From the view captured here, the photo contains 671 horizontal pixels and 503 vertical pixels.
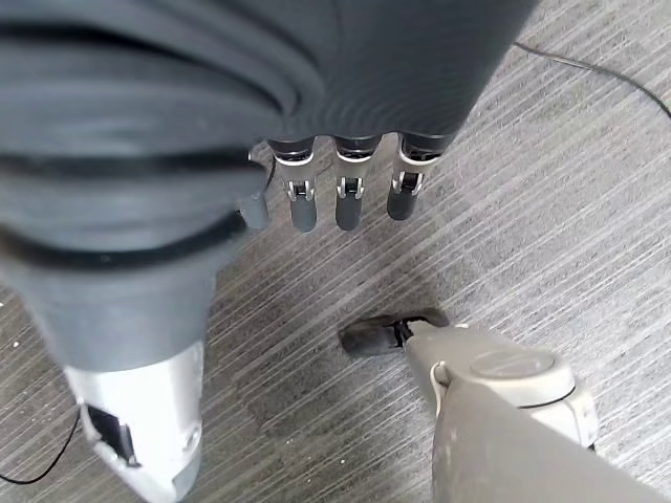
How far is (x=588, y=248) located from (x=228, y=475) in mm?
720

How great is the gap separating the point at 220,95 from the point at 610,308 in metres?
0.663

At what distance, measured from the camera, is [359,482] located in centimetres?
57.7

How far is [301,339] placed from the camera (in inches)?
22.83

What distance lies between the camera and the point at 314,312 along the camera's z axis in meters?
0.576

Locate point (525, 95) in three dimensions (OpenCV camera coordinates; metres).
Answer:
(0.321, -0.269, 0.516)

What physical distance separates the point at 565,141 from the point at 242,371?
25.55 inches

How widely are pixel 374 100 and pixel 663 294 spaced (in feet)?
2.182

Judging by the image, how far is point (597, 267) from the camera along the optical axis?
1.682 feet

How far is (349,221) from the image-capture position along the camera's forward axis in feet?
0.800

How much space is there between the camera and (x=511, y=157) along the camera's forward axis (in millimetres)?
524

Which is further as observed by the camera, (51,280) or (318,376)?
(318,376)

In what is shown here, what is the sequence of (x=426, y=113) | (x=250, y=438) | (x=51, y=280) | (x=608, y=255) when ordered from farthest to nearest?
(x=250, y=438) → (x=608, y=255) → (x=426, y=113) → (x=51, y=280)

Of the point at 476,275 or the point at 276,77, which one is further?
the point at 476,275

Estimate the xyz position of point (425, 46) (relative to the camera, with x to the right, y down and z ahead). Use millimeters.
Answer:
(22, -47, 71)

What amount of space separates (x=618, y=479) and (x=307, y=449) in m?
0.543

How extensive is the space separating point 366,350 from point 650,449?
18.56 inches

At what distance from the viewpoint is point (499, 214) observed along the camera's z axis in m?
0.530

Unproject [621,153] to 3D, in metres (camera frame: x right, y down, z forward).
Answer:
(0.458, -0.174, 0.499)

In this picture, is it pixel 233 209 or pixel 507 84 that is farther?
pixel 507 84

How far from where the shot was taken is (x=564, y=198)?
1.688 feet

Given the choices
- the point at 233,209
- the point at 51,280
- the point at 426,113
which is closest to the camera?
the point at 51,280

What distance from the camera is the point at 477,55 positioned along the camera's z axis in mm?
76
